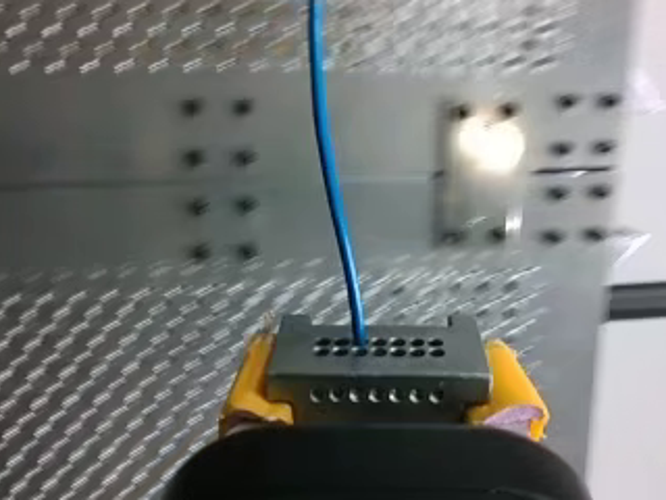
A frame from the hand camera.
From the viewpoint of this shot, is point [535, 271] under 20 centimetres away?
no
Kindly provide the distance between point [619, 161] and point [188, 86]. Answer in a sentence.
The distance is about 28.9 centimetres.
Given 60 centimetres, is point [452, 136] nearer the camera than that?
yes
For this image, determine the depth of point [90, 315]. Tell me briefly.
Somewhere near 42.1 centimetres.
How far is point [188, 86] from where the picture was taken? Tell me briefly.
Depth: 39.4 centimetres.
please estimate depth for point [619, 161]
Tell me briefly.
Depth: 42.3 centimetres.
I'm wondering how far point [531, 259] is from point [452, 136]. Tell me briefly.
Best guess: 10.5 centimetres.
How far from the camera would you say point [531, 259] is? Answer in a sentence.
Its depth is about 43.4 centimetres.
